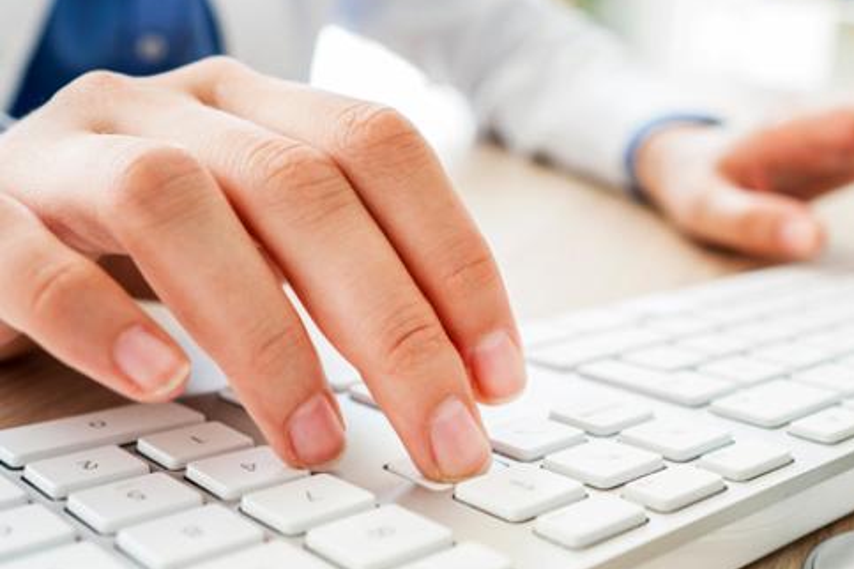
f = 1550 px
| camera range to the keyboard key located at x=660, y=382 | 31.1 cm. |
